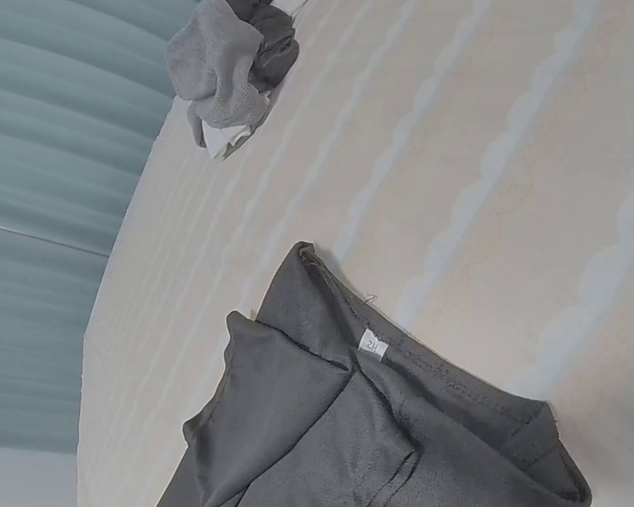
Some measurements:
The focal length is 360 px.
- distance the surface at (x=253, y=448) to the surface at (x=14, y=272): 189.6 centimeters
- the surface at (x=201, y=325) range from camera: 38.8 centimeters
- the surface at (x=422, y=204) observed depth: 20.6 centimeters
